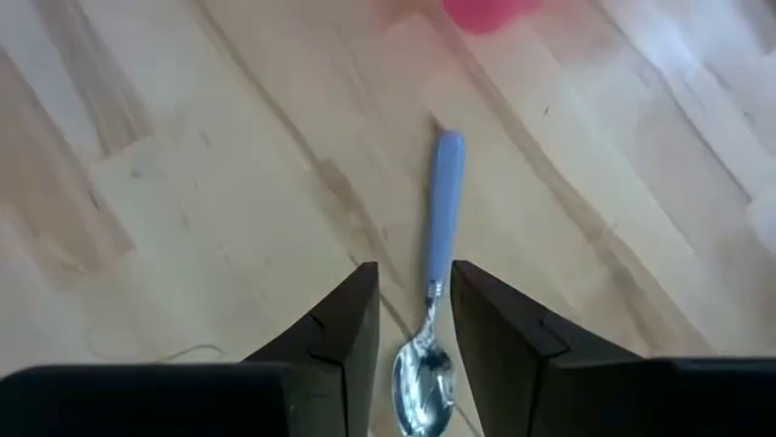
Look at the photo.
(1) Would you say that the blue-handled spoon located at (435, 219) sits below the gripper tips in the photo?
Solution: no
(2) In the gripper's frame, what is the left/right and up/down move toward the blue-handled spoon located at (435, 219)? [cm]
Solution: right by 1.6 centimeters / down by 2.8 centimeters
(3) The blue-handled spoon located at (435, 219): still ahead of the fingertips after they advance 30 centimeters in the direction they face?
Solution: no
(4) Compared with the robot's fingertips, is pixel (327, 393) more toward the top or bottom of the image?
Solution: bottom
